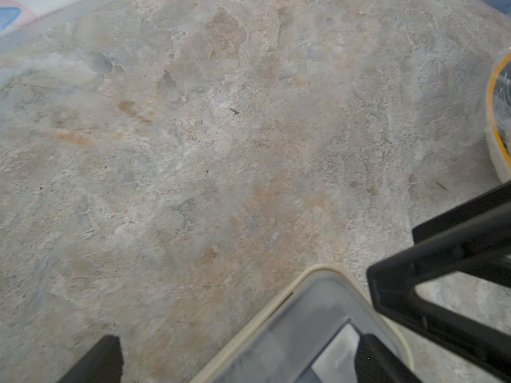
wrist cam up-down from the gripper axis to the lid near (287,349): down: 0.015m
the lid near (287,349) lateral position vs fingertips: right: 0.017m
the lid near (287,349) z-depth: 0.111m
